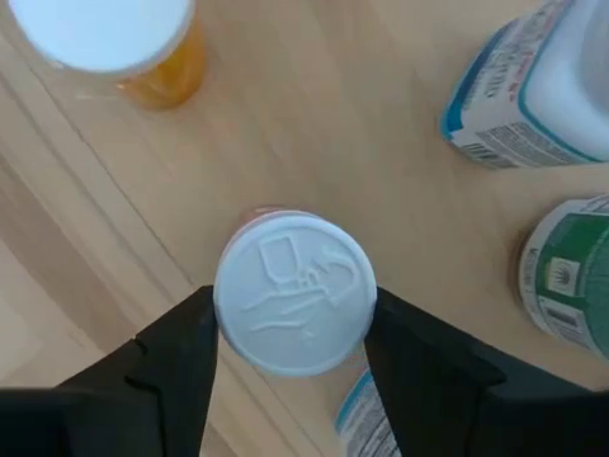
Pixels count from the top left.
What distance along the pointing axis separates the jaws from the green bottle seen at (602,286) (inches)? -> About 0.7 in.
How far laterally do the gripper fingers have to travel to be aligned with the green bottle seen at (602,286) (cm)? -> Right 9.9 cm.
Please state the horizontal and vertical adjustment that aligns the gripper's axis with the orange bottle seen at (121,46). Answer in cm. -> Left 4.3 cm; up 6.3 cm.
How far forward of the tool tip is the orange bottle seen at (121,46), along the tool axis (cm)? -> About 1.4 cm.
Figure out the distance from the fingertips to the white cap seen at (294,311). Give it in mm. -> About 15 mm.
